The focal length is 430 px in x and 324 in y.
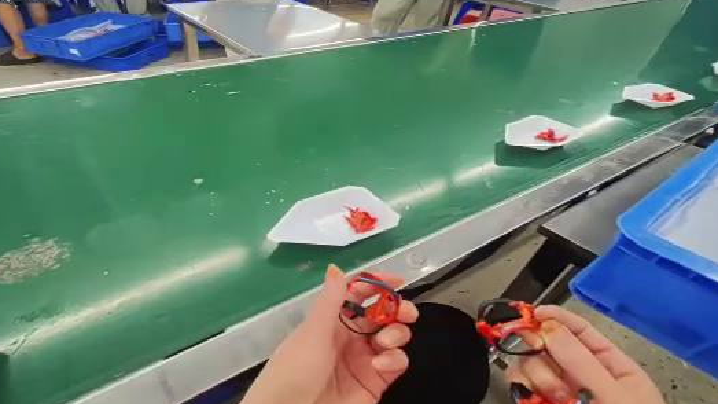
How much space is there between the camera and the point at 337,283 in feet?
0.92

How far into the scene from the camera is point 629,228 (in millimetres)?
353

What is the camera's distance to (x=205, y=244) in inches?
16.56

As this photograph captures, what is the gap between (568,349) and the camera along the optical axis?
277 mm

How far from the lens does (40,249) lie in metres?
0.39

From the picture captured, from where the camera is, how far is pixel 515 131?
64.5 cm

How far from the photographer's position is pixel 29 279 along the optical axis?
1.204 ft
